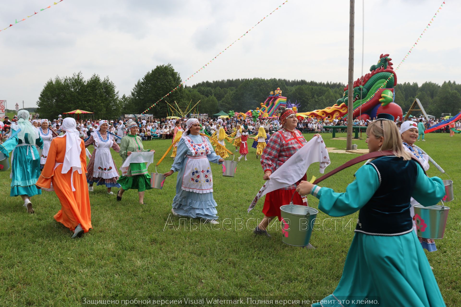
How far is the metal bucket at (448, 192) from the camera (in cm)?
409.8
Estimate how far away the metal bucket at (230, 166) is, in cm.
552.0
